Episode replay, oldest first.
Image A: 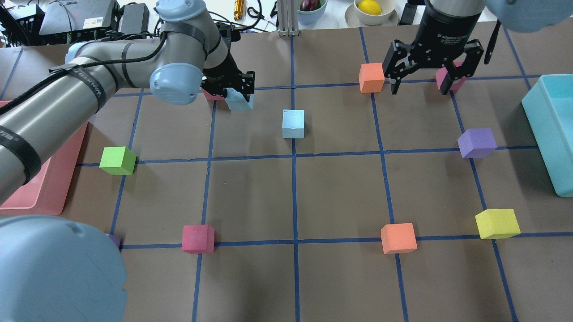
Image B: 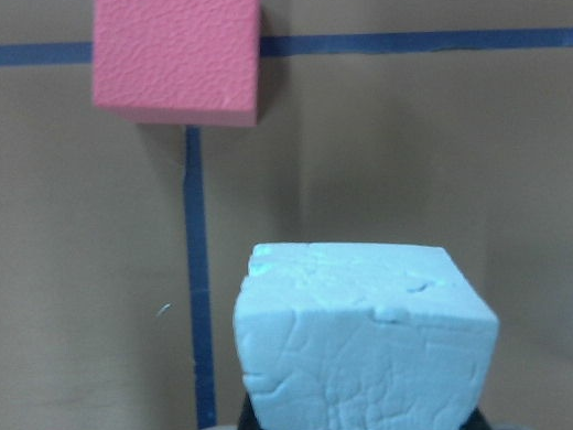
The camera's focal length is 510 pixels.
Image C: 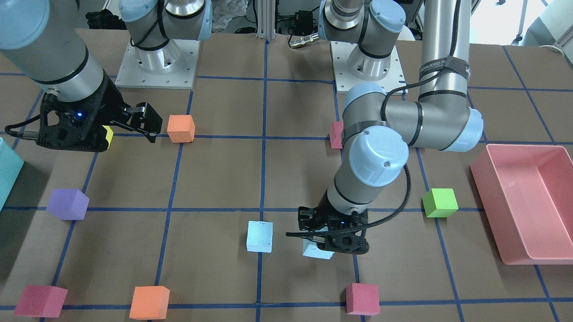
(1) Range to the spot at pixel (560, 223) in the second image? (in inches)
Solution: approximately 10.6 in
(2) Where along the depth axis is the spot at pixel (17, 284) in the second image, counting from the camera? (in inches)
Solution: approximately 10.1 in
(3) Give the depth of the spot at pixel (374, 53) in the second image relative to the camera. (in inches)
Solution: approximately 10.1 in
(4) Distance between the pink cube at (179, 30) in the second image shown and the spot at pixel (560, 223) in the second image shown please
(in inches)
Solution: approximately 8.5 in
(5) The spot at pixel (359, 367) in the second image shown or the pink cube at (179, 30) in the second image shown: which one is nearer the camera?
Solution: the spot at pixel (359, 367) in the second image shown
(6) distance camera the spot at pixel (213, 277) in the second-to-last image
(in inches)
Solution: approximately 10.3 in
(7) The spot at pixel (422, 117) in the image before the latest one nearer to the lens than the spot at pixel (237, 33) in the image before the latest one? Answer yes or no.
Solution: no
